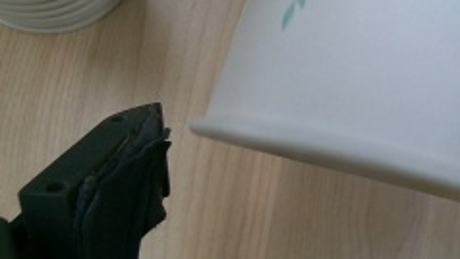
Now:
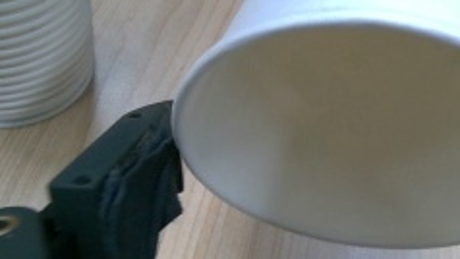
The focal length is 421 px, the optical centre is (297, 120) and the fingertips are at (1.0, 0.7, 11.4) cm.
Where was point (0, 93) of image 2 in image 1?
[48, 1]
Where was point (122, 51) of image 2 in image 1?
out of view
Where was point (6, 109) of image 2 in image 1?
[59, 14]
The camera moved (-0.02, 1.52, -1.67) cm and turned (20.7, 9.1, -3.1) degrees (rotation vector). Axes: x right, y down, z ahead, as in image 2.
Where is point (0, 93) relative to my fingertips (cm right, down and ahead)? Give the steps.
In image 1: (48, 1)
Lens distortion: small
With the camera's turn undone = (48, 1) rotated by (-20.7, -9.1, 3.1) degrees = (-35, 136)
Shift in y = 136 − 93 = 43 px
Pixels from centre = 136 − 120 = 16 px
Depth = (focal length × move down − pixels from centre × move ahead) ÷ shift = (421 × 1.52 − 16 × (-1.67)) ÷ 43 = (639.92 − (-26.72)) ÷ 43 = 666.64 ÷ 43 = 15.5 cm
Right of the camera = (x − centre x) × depth ÷ focal length = (0 − 297) × 15.5 ÷ 421 = -10.9 cm
Down from the camera = (y − centre y) × depth ÷ focal length = (93 − 120) × 15.5 ÷ 421 = -1.0 cm
From the fingertips = (right, down, depth) − fingertips = (-10.9, -1.0, 15.5) − (1.0, 0.7, 11.4) = (-11.9, -1.7, 4.1) cm
Between the fingers? no
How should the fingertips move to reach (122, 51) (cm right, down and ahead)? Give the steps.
In image 1: out of view, so can't triangulate
Depth ≈ 21.9 cm
Right of the camera = (x − centre x) × depth ÷ focal length = (122 − 297) × 21.9 ÷ 421 = -9.1 cm
Down from the camera = (y − centre y) × depth ÷ focal length = (51 − 120) × 21.9 ÷ 421 = -3.6 cm
From the fingertips = (right, down, depth) − fingertips = (-9.1, -3.6, 21.9) − (1.0, 0.7, 11.4) = (-10.1, -4.3, 10.5) cm
Between the fingers? no
